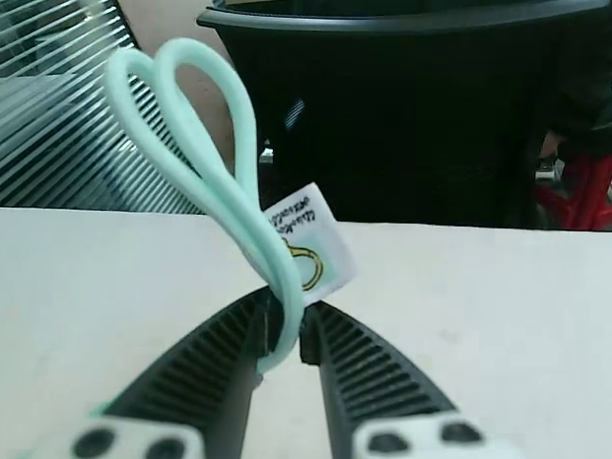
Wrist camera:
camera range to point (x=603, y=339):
33.1 cm.
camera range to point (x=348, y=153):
61.0 cm.
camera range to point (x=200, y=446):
7.4 cm.
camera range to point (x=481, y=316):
36.3 cm.
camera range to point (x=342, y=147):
60.3 cm.
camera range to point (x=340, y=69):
49.1 cm.
